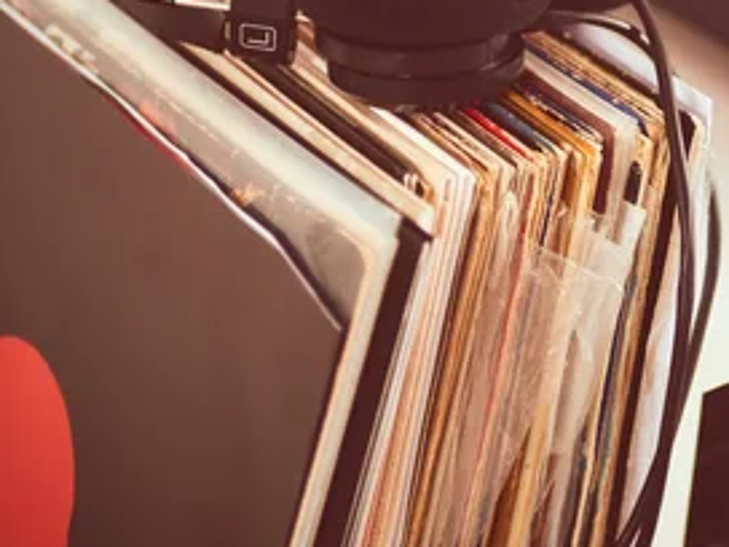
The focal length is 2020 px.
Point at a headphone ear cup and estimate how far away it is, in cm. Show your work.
Location: (422, 6)
Endpoints: (298, 6), (548, 4)
Size in pixels = sqrt((548 - 298)^2 + (6 - 4)^2) = 250 px
Real size: about 7.9 cm
Depth = focal length * real size / size in pixels = 2020 * 7.9 / 250 = 63.8 cm
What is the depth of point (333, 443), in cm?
63.7
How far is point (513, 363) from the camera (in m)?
0.663
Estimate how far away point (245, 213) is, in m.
0.659
